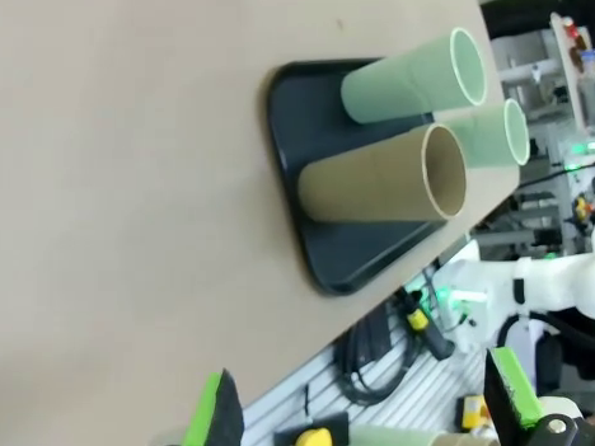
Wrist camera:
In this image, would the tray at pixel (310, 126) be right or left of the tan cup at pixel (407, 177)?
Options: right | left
left
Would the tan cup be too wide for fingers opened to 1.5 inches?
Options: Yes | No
Yes
